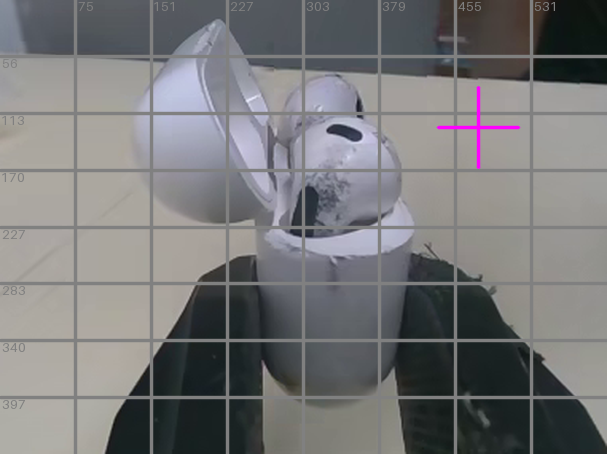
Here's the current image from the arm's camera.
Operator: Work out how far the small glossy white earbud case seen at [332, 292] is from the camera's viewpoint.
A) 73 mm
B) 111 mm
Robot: A
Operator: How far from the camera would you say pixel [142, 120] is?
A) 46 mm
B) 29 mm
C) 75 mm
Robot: C
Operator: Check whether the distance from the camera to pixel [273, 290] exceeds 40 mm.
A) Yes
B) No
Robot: A
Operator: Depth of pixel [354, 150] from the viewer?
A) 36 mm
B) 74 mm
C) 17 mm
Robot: B
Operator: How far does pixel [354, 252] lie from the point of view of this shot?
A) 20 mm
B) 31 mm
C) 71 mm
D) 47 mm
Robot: C
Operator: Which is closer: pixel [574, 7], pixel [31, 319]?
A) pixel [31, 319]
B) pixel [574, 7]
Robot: A
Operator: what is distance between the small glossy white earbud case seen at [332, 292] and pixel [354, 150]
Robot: 17 mm
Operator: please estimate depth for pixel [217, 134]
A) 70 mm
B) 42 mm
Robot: A
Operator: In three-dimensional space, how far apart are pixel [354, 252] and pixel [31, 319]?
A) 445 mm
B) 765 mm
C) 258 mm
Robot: C
